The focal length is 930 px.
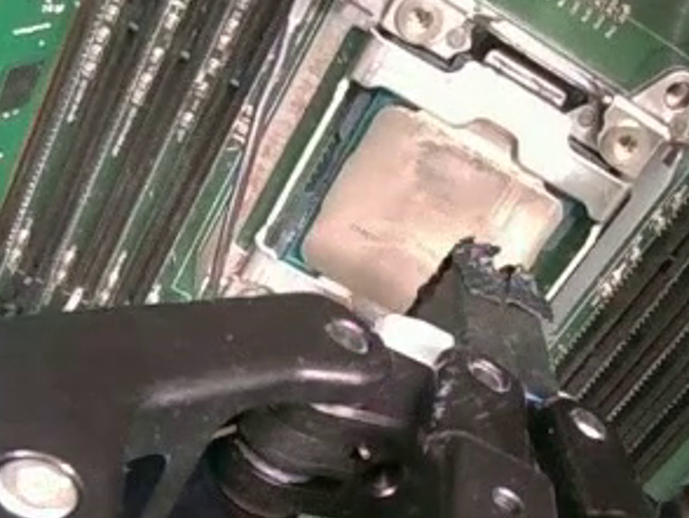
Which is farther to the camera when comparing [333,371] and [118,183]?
[118,183]

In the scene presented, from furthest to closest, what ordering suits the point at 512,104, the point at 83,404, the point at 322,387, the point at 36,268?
the point at 36,268 > the point at 512,104 > the point at 322,387 > the point at 83,404

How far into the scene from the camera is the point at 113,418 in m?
0.08

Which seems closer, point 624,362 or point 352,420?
point 352,420

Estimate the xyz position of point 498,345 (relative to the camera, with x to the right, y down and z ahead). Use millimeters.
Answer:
(24, 13, 141)

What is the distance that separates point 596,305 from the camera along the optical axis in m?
0.20

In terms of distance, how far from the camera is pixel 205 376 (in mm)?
93

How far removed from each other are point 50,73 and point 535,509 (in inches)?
5.19

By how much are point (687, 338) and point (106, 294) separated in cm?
12.9

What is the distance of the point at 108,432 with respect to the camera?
7.9 centimetres

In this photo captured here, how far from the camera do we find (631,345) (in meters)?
0.20

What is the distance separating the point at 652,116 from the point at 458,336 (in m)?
0.07

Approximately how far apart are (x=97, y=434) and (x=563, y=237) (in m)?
0.13

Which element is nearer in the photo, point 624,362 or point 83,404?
point 83,404

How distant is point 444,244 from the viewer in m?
0.19

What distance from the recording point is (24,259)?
0.20 m

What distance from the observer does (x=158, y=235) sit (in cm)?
20.1

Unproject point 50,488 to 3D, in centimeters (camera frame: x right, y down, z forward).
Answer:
(-2.2, 1.7, 7.0)

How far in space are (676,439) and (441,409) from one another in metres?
0.13

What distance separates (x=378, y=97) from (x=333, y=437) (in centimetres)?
8.9

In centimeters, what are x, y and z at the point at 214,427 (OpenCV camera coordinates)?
(-1.3, 1.8, 9.7)

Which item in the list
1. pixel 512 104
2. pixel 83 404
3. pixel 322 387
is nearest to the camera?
pixel 83 404

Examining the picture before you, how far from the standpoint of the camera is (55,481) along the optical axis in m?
0.07
